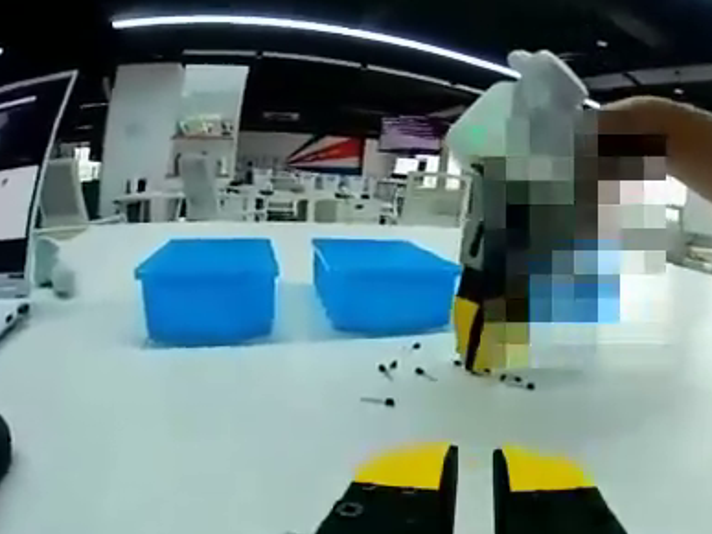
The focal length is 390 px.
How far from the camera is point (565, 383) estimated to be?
231mm

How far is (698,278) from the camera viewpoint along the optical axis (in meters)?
0.644

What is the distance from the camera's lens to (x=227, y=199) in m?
3.031

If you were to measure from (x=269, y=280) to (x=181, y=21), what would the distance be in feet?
13.875

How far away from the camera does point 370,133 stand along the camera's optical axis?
16.519 feet

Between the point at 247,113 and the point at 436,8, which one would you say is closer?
the point at 436,8

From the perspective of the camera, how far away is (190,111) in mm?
3617

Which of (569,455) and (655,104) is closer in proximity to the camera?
(569,455)

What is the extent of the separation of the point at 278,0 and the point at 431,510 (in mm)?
3942

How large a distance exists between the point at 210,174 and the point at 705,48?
4.288 metres

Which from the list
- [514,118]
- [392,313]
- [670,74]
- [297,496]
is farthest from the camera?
[670,74]

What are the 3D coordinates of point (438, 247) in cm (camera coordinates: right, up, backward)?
(17.4, 4.1, -80.2)

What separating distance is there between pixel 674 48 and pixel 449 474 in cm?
431.4

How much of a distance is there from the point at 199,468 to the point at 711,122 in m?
0.376

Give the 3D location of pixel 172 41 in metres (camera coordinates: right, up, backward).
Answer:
(-2.557, 2.743, -3.929)

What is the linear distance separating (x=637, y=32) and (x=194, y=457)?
4027 millimetres

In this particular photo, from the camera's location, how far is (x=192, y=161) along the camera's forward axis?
6.978 ft

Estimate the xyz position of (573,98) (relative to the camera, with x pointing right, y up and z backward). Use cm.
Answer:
(11.2, 9.4, -17.1)

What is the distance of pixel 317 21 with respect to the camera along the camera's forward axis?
11.185 feet

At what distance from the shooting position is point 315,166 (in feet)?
17.227

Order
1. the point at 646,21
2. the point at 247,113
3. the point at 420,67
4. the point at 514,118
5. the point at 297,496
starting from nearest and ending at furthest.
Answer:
the point at 297,496 < the point at 514,118 < the point at 646,21 < the point at 420,67 < the point at 247,113

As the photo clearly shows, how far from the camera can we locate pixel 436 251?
76.2 centimetres

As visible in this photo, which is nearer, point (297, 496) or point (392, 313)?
point (297, 496)
